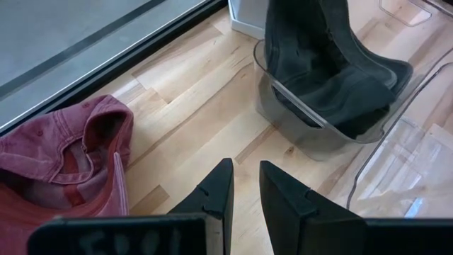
Projected onto the approach axis, the distance from the fingertips to the hat at (333,71) comes to 246mm.
Lining up the fingers on the hat at (333,71) means moving them 141mm to the right and 22mm up.
